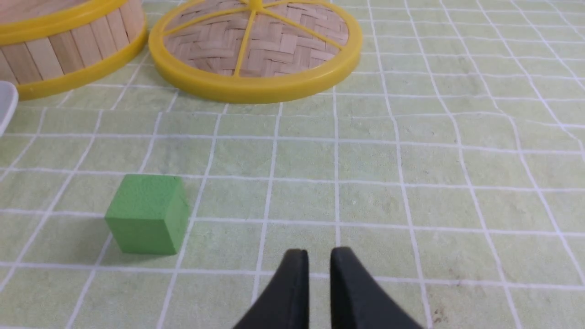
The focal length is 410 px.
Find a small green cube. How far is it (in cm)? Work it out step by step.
Position in the image: (146, 214)
Endpoints: (106, 212), (189, 216)
Size in pixels = sqrt((189 - 106)^2 + (216 - 212)^2) = 83 px
Actual size ≈ 5.2 cm
Depth = focal length * actual size / size in pixels = 410 * 5.2 / 83 = 25.7 cm
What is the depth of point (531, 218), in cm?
27.9
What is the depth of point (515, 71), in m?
0.416
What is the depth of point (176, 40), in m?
0.409
